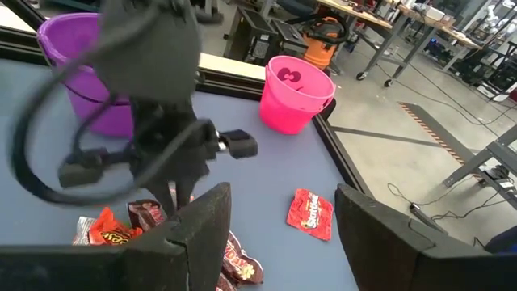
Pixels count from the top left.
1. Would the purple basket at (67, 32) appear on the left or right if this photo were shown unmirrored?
Left.
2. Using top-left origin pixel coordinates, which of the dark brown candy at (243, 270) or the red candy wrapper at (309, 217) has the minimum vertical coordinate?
The red candy wrapper.
